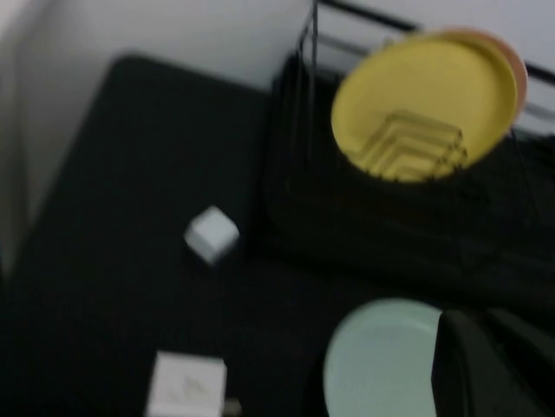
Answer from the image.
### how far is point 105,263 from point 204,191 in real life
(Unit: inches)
About 5.5in.

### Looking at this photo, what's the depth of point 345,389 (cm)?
About 46.4cm.

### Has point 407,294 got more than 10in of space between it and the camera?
Yes.

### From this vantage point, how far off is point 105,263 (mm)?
About 478mm.

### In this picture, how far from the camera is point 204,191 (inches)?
About 22.5in.

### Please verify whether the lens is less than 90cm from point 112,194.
Yes.

